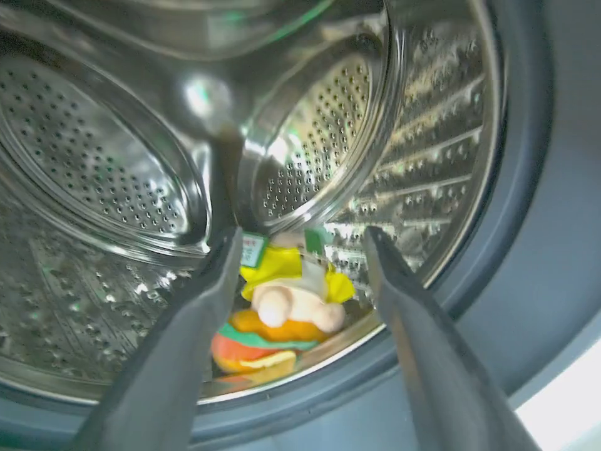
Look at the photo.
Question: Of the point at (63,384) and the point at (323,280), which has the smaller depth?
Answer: the point at (63,384)

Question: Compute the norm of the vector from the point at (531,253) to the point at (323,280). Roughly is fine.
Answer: 7 in

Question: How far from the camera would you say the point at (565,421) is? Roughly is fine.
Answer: 8 in

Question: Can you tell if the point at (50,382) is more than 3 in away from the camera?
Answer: yes

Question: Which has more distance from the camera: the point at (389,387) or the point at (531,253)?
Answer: the point at (389,387)

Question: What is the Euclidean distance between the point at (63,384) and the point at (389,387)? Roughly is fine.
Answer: 8 in

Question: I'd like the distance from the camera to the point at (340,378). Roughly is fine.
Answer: 9 in

